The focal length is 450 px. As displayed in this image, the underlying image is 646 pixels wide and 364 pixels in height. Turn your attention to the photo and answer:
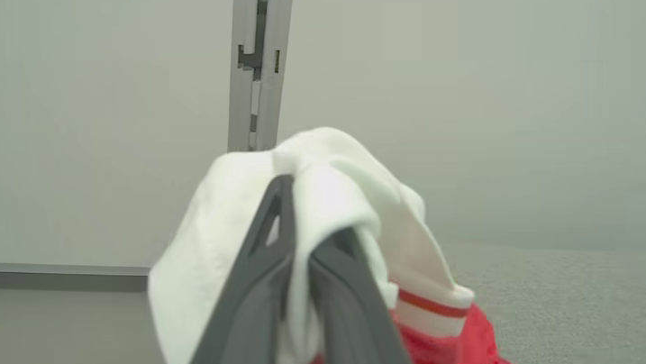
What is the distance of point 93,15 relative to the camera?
1.930ft

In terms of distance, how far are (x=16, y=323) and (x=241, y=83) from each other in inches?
23.10

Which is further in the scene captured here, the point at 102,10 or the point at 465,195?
the point at 465,195

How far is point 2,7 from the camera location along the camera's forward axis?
561 millimetres

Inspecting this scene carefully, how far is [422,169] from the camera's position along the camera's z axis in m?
0.793

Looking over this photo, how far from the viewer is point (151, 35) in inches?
24.25

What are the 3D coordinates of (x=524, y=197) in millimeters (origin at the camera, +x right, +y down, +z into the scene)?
(373, 28, 855)

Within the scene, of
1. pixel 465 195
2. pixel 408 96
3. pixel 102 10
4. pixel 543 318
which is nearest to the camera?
pixel 543 318

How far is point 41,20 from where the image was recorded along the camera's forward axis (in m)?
0.578

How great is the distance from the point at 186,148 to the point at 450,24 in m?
0.459

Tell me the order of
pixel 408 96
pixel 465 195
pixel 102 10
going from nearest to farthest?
1. pixel 102 10
2. pixel 408 96
3. pixel 465 195

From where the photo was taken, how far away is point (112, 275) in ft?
2.893

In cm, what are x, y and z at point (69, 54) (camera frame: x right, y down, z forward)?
(-37.3, -18.8, 60.7)

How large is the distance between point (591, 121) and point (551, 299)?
1.558 feet

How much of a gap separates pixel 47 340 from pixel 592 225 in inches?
40.73

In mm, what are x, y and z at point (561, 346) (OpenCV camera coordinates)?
(200, 138, 394)

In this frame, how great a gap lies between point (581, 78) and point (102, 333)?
92.3 centimetres

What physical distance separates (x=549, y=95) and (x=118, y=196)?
0.746m

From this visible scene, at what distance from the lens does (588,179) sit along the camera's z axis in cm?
85.7

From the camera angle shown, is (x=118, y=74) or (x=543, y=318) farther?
(x=118, y=74)

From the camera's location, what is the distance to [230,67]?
659mm

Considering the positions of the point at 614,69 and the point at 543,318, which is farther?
the point at 614,69

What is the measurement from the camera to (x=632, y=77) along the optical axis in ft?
2.504
